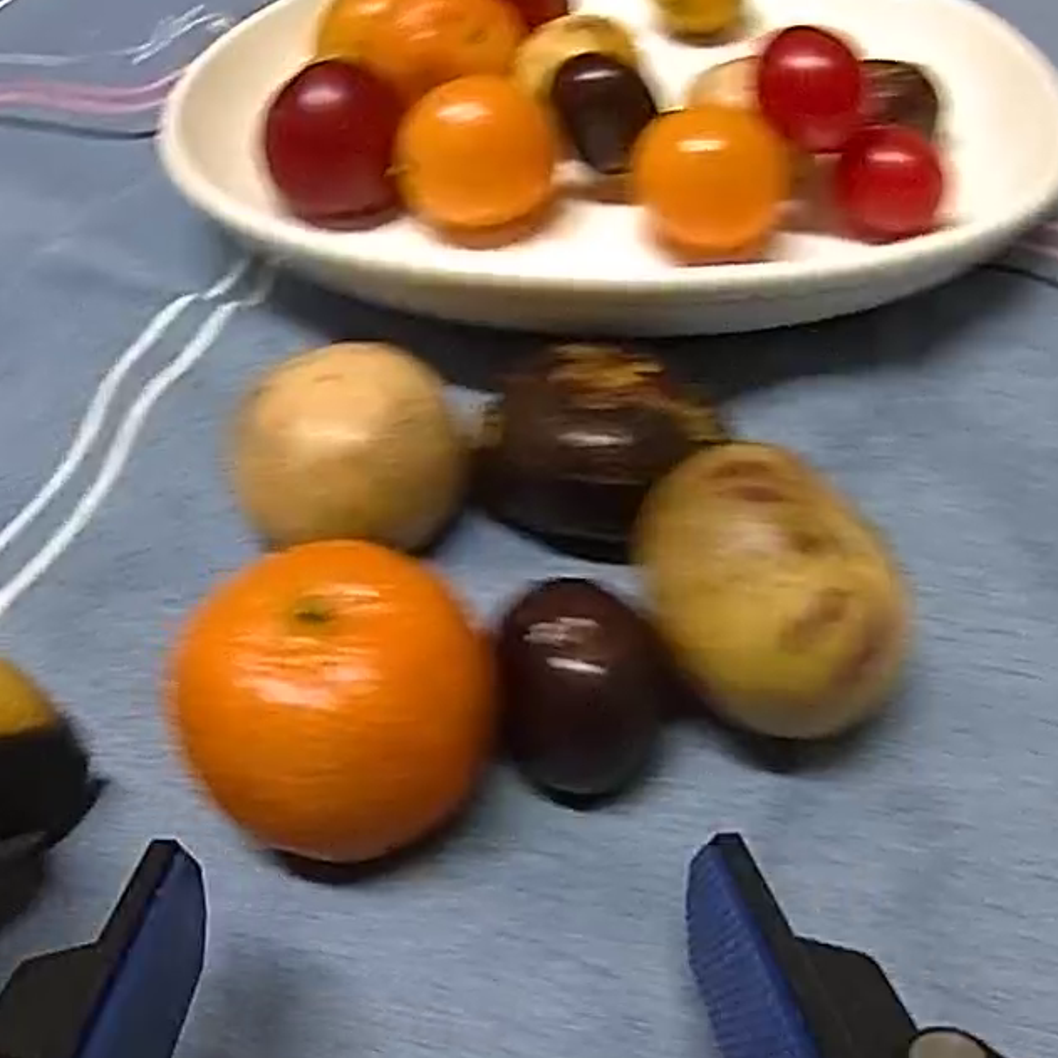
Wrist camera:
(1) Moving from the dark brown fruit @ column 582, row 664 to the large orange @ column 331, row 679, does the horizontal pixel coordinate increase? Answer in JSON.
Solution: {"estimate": "no"}
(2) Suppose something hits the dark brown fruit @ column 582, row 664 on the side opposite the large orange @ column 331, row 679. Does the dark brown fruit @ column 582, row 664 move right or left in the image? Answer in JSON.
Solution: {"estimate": "left"}
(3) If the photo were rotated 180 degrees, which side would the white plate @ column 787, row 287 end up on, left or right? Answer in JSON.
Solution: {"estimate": "left"}
